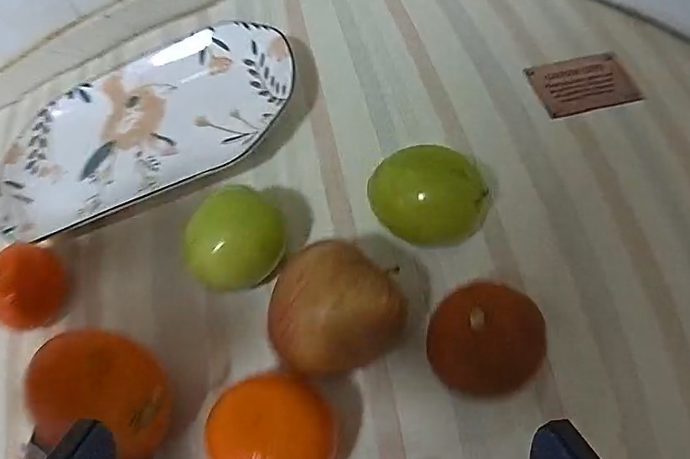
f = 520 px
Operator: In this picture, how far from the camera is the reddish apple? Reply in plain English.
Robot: Looks like 8.9 inches.
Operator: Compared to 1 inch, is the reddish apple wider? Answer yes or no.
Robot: Yes.
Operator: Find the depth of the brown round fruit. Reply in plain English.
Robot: 8.0 inches.
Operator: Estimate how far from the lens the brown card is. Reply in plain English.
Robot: 11.7 inches from the camera.
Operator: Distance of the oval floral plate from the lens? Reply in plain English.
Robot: Approximately 14.8 inches.
